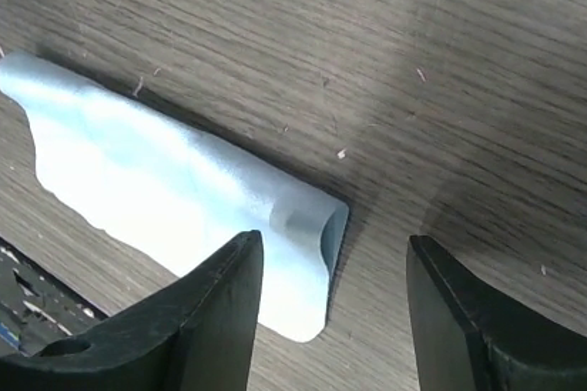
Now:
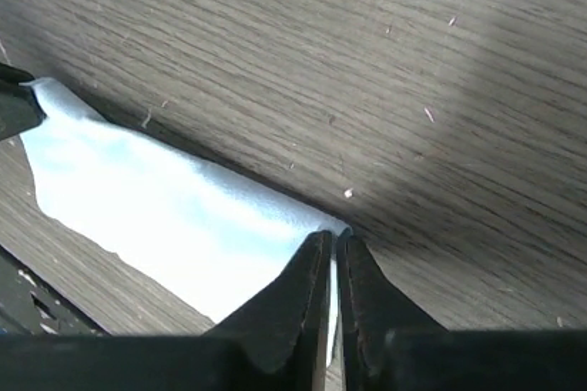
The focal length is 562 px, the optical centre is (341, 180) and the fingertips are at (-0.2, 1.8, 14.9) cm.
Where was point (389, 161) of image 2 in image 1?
[382, 122]
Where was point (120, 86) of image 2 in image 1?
[110, 55]
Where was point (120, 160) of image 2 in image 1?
[108, 130]
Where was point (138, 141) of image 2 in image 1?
[128, 110]
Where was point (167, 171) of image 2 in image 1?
[157, 142]
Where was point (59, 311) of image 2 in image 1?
[43, 287]
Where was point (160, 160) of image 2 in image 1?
[150, 129]
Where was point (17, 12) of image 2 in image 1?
out of view
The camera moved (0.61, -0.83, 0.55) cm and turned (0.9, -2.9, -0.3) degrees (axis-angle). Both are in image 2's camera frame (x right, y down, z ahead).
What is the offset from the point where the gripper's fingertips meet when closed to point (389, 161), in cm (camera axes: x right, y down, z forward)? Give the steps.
Same point in image 1: (382, 122)
Lens distortion: small
Corrected for the turn = (382, 122) rotated by (-0.9, 2.9, 0.3) degrees = (411, 131)
Parallax in y = 131 - 161 = -30 px
Pixels from centre = 131 - 180 = -49 px
Depth = (focal length * move down - pixels from centre * move ahead) / parallax = (562 * (-0.83) - (-49) * 0.55) / (-30) = (-466.46 - (-26.95)) / (-30) = -439.51 / (-30) = 14.7 cm
Right of the camera = (x - centre x) * depth / focal length = (389 - 341) * 14.7 / 562 = 1.3 cm
Down from the camera = (y - centre y) * depth / focal length = (161 - 180) * 14.7 / 562 = -0.5 cm
Offset = (right, down, depth) - fingertips = (1.3, -0.5, 14.7) - (-0.2, 1.8, 14.9) = (1.5, -2.3, -0.2) cm
Between the fingers? no
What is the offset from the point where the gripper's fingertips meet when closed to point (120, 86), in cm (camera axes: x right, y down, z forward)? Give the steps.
Same point in image 1: (110, 55)
Lens distortion: small
Corrected for the turn = (110, 55) rotated by (-0.9, 2.9, 0.3) degrees = (144, 65)
Parallax in x = 144 - 120 = 24 px
Pixels from centre = 144 - 341 = -197 px
Depth = (focal length * move right - pixels from centre * move ahead) / parallax = (562 * 0.61 - (-197) * 0.55) / 24 = (342.82 - (-108.35)) / 24 = 451.17 / 24 = 18.8 cm
Right of the camera = (x - centre x) * depth / focal length = (120 - 341) * 18.8 / 562 = -7.4 cm
Down from the camera = (y - centre y) * depth / focal length = (86 - 180) * 18.8 / 562 = -3.1 cm
Offset = (right, down, depth) - fingertips = (-7.4, -3.1, 18.8) - (-0.2, 1.8, 14.9) = (-7.2, -4.9, 3.9) cm
Between the fingers? no
